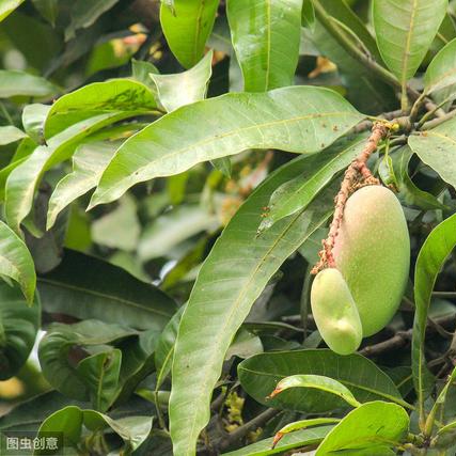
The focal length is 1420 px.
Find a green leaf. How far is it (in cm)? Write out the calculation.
Position in the image: (228, 132)
Edge pixels: (106, 169), (347, 103)
Size in the image = sqrt((347 - 106)^2 + (169 - 103)^2) = 250 px
Actual size: about 15.7 cm
Distance from the camera = focal length * actual size / size in the image = 1420 * 15.7 / 250 = 89.2 cm
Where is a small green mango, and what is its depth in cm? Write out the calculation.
Position in the image: (374, 254)
Edge pixels: (371, 186), (376, 332)
Size in the image = sqrt((376 - 371)^2 + (332 - 186)^2) = 146 px
Actual size: about 8.7 cm
Distance from the camera = focal length * actual size / size in the image = 1420 * 8.7 / 146 = 84.6 cm
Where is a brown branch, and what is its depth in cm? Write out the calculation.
Position in the image: (346, 190)
Edge pixels: (315, 273), (380, 122)
Size in the image = sqrt((380 - 315)^2 + (273 - 122)^2) = 164 px
Actual size: about 10.1 cm
Distance from the camera = focal length * actual size / size in the image = 1420 * 10.1 / 164 = 87.5 cm
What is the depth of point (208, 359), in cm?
87.7
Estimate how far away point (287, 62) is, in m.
0.96
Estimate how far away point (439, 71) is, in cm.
97.5
